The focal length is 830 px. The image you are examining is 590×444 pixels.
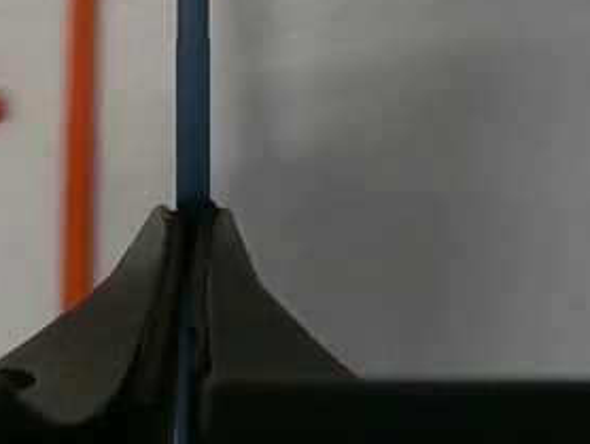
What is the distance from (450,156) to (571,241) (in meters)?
0.031

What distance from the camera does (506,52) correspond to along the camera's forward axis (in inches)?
6.15

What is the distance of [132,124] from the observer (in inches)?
6.61

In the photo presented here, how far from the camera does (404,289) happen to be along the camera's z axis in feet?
0.591

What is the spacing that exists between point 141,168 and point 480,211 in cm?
7.0

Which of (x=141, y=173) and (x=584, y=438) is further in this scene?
(x=141, y=173)

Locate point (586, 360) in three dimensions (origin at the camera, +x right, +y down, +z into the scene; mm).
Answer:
(61, 29, 185)

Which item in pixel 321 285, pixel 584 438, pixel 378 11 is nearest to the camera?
pixel 584 438

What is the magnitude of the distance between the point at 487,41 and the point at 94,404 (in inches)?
4.49

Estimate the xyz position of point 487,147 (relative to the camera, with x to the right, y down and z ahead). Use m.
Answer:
(0.037, -0.015, 0.165)

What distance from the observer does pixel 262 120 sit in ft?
0.543

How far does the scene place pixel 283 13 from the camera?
156 mm

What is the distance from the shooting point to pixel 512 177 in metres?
0.167

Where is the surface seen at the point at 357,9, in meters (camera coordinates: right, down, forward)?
(0.012, -0.040, 0.154)

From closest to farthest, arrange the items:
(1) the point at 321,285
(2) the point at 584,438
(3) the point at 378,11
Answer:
(2) the point at 584,438 < (3) the point at 378,11 < (1) the point at 321,285

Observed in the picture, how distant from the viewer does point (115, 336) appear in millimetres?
88

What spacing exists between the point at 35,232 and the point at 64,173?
1.7cm

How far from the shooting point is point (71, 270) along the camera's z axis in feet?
0.602

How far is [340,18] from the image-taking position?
0.155 meters

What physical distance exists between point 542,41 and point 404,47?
25mm

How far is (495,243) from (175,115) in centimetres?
7.0

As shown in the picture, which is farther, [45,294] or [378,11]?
[45,294]
